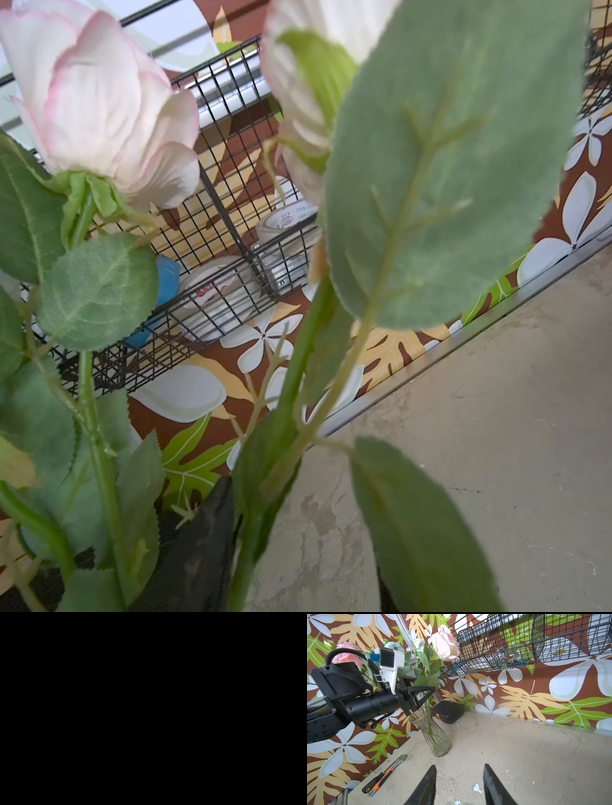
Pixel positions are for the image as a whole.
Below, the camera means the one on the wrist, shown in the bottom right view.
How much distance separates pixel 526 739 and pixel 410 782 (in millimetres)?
505

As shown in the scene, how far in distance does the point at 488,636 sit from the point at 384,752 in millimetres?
838

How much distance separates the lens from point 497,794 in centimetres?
6.3

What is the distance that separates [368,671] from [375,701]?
0.08 metres

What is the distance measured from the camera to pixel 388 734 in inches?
27.34

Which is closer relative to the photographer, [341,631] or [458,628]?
[458,628]

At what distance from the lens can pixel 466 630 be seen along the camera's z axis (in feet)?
1.38

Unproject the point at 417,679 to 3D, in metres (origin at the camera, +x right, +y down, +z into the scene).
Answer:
(-0.117, -0.078, 0.302)

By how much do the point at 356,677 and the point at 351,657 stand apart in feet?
0.16

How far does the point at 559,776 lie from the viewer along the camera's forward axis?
0.957 ft

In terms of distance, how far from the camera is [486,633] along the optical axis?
1.319 feet

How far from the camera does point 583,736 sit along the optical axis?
346 millimetres

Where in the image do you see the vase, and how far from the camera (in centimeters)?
(437,739), 45.6 centimeters

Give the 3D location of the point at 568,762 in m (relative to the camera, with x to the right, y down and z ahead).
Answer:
(0.317, 0.145, 0.309)

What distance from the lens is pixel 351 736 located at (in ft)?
1.86

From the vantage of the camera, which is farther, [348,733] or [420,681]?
[348,733]

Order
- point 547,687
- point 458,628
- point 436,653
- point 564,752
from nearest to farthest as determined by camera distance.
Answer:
point 436,653, point 564,752, point 547,687, point 458,628

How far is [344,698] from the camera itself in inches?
9.15
